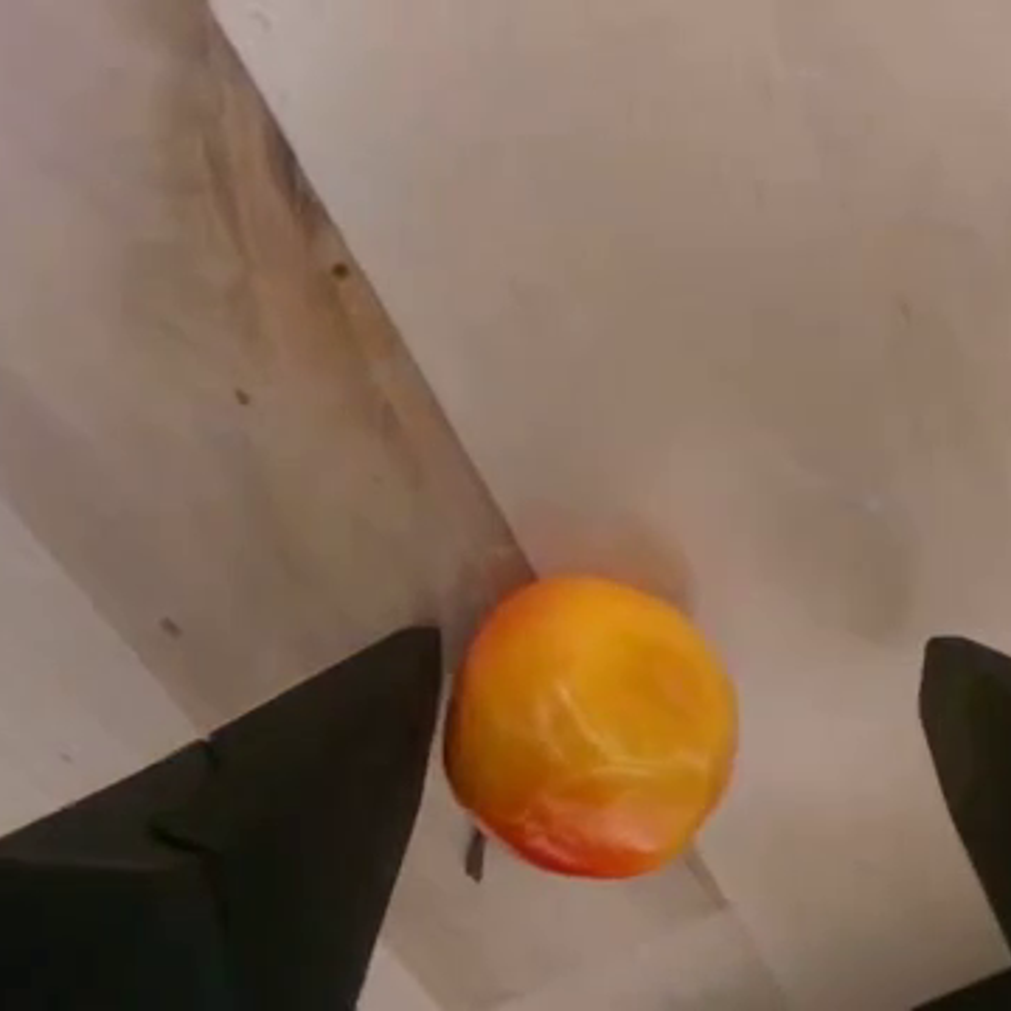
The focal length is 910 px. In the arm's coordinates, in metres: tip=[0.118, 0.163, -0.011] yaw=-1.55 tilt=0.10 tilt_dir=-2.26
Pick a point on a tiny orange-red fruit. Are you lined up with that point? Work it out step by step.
Tiny orange-red fruit: pixel (593, 697)
Where the gripper would land: (695, 667)
Gap right in the picture ~ -0.013 m
Gap up in the picture ~ 0.007 m (measured parallel to the ground, though from here the point appears below the landing spot)
Picture right, in the arm's axes = (cos(yaw), sin(yaw)) = (cos(-1.55), sin(-1.55)) = (0.021, -1.000)
Picture up, in the arm's axes = (-sin(yaw), cos(yaw)) = (1.000, 0.021)
Move = gap right * picture right + gap up * picture up = -0.013 * (0.021, -1.000) + 0.007 * (1.000, 0.021) = (0.007, 0.013) m
Goal = tip + move = (0.118, 0.163) + (0.007, 0.013) = (0.125, 0.176) m
Distance to move = sqrt(0.007**2 + 0.013**2) = 0.015 m
Lined up (within 0.02 m)? 0.015 < 0.02, so yes
